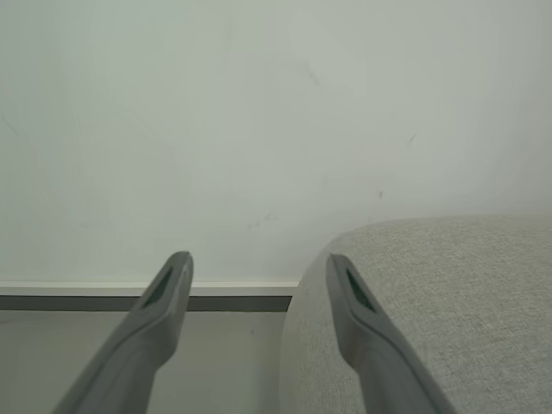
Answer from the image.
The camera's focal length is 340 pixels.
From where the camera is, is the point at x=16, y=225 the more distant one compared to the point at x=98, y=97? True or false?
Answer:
true
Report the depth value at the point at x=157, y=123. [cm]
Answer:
49.0 centimetres
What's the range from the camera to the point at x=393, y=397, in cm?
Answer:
6.1 centimetres
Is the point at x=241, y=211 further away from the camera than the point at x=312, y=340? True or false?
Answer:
true
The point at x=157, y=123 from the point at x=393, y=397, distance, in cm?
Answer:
49.5 centimetres
